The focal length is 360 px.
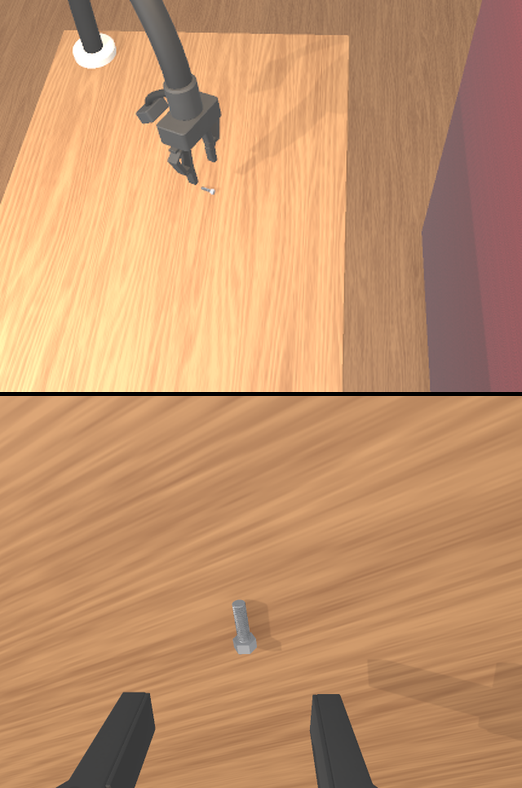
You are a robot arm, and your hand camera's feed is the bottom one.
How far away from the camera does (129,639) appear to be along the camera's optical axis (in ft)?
0.588

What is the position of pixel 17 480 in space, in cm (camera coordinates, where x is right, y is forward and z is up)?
(-9.4, 14.0, 4.3)

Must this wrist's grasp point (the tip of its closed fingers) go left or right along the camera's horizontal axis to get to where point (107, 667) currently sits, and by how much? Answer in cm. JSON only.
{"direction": "left", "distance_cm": 7.2}

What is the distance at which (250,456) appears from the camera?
0.418ft

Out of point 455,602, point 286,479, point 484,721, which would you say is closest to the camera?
point 286,479

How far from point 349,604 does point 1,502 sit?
14.9 cm

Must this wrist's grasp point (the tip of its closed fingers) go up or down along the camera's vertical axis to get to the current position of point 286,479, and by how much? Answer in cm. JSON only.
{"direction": "up", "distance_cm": 7.9}

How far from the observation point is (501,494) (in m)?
0.127

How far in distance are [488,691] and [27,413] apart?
0.227 m

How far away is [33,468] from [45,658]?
102 mm

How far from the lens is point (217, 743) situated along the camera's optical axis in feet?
0.716

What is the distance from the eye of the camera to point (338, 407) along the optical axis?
11.7 cm

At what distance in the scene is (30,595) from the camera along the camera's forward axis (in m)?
0.170

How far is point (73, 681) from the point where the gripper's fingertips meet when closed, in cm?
12.5

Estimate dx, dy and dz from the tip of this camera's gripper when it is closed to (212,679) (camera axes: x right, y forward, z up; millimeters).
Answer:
(-16, 72, -7)

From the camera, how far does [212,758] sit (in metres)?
0.227

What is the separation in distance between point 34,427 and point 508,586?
0.189 metres

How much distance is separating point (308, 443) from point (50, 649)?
16.2 cm

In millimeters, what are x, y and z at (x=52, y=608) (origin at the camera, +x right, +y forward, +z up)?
(-99, 173, -8)

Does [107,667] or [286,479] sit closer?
[286,479]

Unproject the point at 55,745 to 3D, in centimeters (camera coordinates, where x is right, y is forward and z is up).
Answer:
(-13.2, 23.5, -9.9)

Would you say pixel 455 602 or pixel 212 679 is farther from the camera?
pixel 212 679

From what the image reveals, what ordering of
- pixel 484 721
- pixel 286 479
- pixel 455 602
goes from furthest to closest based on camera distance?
pixel 484 721 > pixel 455 602 > pixel 286 479

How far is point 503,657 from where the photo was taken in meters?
0.165

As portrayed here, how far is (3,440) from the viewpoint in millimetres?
132

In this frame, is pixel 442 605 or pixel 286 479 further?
pixel 442 605

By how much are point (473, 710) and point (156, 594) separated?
168 millimetres
